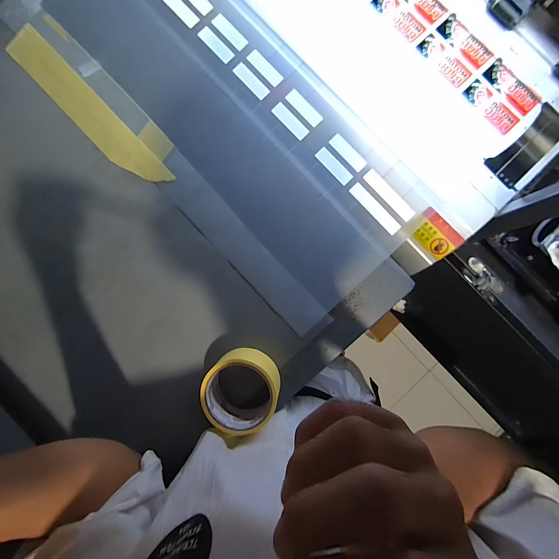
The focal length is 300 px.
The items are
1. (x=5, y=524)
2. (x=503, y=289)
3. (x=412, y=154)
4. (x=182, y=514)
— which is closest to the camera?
(x=5, y=524)

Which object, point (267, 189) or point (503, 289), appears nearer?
point (267, 189)

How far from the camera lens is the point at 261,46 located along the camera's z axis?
0.385 metres

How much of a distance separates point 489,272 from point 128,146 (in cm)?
54.5

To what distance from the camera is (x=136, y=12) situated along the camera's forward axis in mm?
395

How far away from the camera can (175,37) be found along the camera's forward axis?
0.392 meters

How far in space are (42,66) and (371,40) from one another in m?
0.441

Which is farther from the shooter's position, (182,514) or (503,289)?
(503,289)

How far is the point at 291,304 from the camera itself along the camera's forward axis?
0.385m

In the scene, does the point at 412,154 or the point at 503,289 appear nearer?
the point at 412,154

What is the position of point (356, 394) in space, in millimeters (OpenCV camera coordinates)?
(146, 218, 568)

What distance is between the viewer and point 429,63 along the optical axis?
383mm

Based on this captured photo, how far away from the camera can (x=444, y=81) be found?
1.251 feet

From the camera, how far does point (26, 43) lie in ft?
1.336

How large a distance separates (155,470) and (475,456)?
0.343 metres

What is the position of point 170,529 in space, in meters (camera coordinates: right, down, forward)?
(-0.096, 0.221, 0.264)

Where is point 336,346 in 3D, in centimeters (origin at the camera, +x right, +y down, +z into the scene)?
(7.5, 8.8, 39.1)

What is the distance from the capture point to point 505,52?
0.387 metres

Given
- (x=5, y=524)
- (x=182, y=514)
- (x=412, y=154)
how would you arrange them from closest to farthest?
(x=5, y=524)
(x=182, y=514)
(x=412, y=154)

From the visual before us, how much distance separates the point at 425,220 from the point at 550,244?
167 mm

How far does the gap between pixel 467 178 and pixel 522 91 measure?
0.138 m

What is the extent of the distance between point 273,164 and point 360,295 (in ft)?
0.664

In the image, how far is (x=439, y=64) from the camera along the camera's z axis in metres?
0.383
